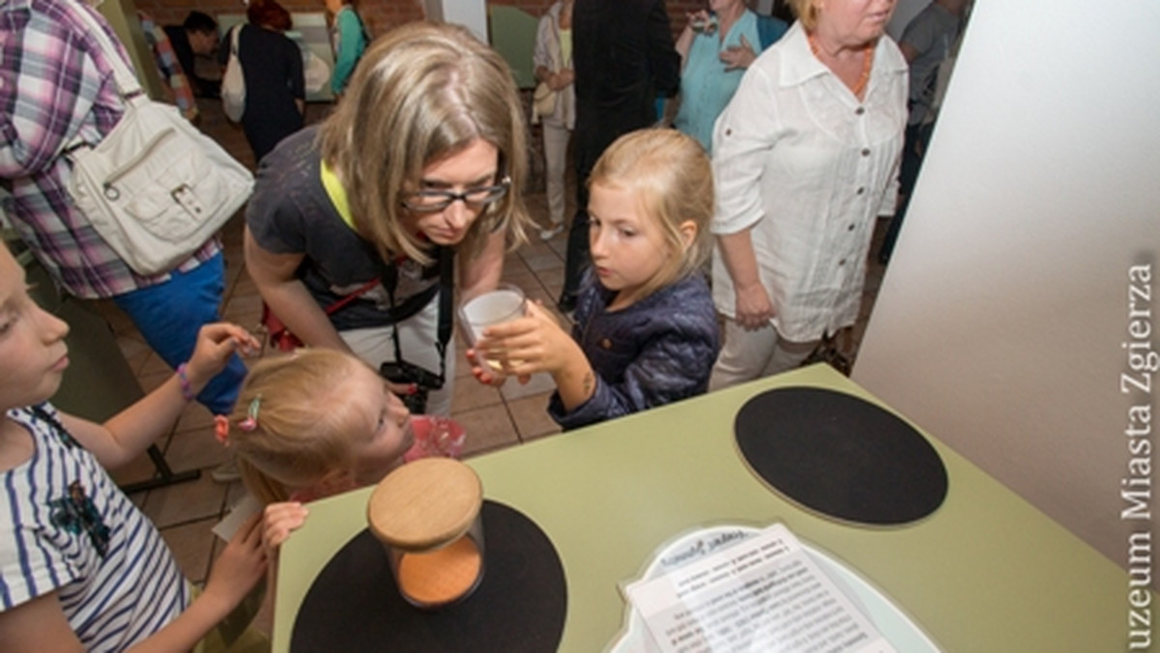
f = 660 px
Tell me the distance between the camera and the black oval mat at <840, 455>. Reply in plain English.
The camera is 0.710 m from the black oval mat at <840, 455>.
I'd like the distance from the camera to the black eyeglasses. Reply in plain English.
Roughly 0.896 m.
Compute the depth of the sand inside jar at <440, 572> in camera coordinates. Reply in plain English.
0.576 m from the camera.
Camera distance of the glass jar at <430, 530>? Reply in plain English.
The depth is 0.507 m.
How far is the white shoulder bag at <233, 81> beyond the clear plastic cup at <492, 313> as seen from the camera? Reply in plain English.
1.899 m.
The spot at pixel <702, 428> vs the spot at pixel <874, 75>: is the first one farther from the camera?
No
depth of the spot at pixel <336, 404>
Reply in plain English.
About 0.832 m.
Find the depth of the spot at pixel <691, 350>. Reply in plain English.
Its depth is about 0.909 m.
